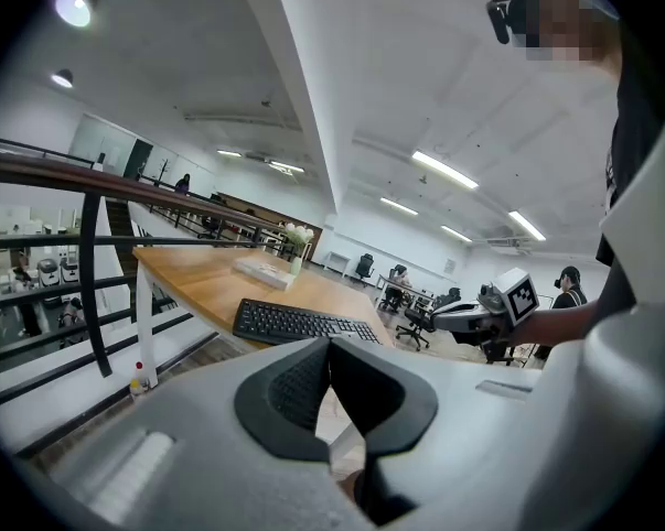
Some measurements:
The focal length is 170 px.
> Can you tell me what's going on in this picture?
A gripper is held near a wooden desk beside a railing in a bright white office, with a person standing close by on the right and others in the background.
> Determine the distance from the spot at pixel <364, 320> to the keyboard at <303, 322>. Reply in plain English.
The straight-line distance between the spot at pixel <364, 320> and the keyboard at <303, 322> is 1.3 feet.
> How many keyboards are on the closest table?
There is one keyboard on it.
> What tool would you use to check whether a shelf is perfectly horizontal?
A spirit level
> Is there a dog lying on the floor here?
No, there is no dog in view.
